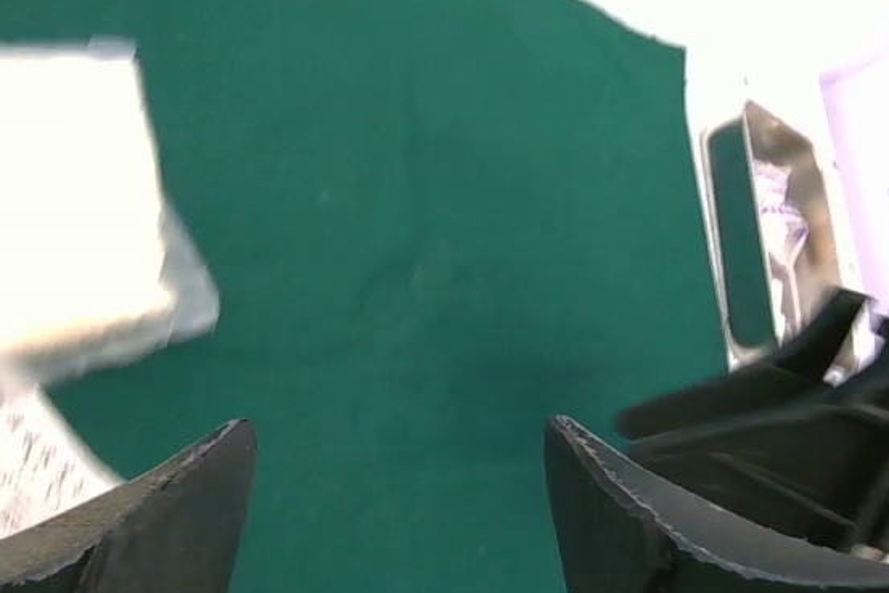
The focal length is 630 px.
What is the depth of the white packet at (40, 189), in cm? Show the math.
Real size ≈ 12.6 cm
Edges: (3, 46), (87, 368)
Size in the image = sqrt((87 - 3)^2 + (368 - 46)^2) = 333 px
Distance from the camera = focal length * real size / size in the image = 630 * 12.6 / 333 = 23.8 cm
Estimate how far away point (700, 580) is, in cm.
6.7
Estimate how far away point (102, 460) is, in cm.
22.7
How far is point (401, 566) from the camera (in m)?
0.29
